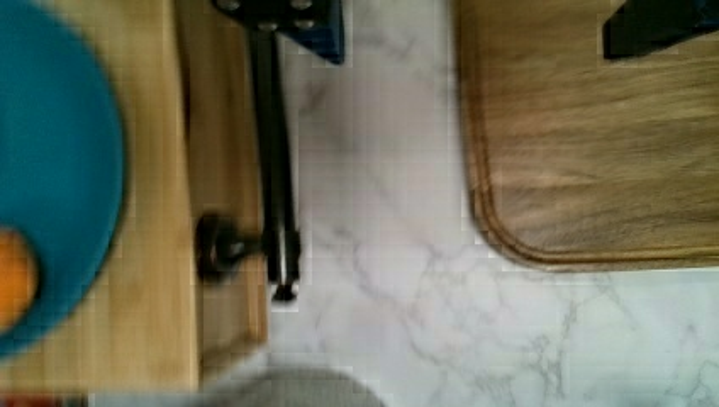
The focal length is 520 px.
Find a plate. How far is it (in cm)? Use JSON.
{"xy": [51, 170], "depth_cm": 32.2}
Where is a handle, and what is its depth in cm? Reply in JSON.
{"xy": [275, 170], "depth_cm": 34.1}
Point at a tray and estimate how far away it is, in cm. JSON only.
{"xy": [594, 144], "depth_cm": 38.6}
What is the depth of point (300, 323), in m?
0.42
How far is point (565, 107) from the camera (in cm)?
39.0
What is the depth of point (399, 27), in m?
0.43
